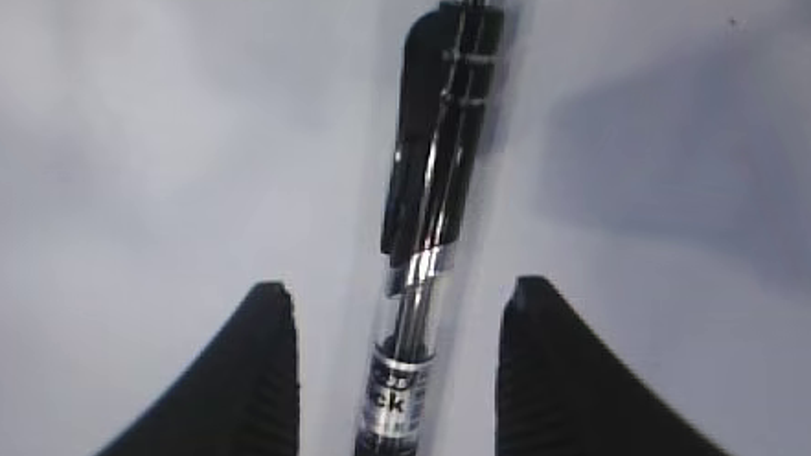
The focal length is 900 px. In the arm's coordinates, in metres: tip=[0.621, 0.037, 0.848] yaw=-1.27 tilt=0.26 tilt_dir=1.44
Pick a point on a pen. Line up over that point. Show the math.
Pen: pixel (451, 46)
Where the gripper would land: (438, 197)
Error right in the picture ~ 0.002 m
Error up in the picture ~ 0.027 m
Picture right, in the arm's axes = (cos(yaw), sin(yaw)) = (cos(-1.27), sin(-1.27)) = (0.296, -0.955)
Picture up, in the arm's axes = (-sin(yaw), cos(yaw)) = (0.955, 0.296)
Move = error right * picture right + error up * picture up = 0.002 * (0.296, -0.955) + 0.027 * (0.955, 0.296) = (0.026, 0.006) m
New position = tip + move = (0.621, 0.037) + (0.026, 0.006) = (0.647, 0.043) m
Length of the move = sqrt(0.026**2 + 0.006**2) = 0.027 m
Lined up already (within 0.02 m)? 0.027 >= 0.02, so no
